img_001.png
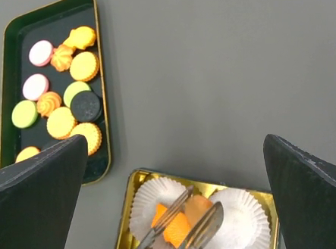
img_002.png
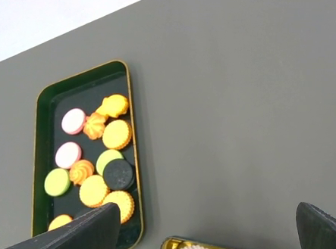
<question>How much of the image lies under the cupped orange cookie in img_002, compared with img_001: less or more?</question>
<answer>less</answer>
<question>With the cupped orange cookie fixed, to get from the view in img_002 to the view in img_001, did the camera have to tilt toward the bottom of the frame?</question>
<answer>yes</answer>
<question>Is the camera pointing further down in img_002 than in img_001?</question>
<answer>no</answer>
